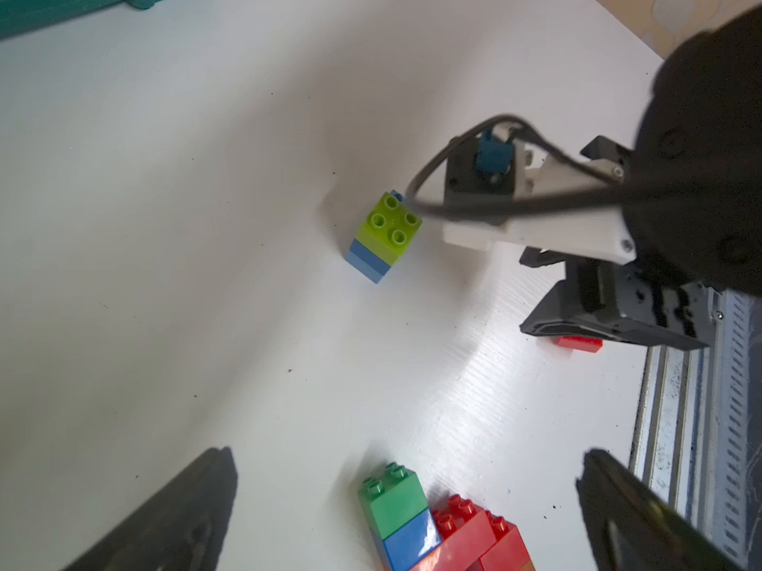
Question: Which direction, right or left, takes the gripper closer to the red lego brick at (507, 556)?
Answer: Right

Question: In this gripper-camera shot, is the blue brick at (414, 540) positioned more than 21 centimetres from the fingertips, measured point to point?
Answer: No

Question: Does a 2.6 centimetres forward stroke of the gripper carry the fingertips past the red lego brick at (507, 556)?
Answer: No

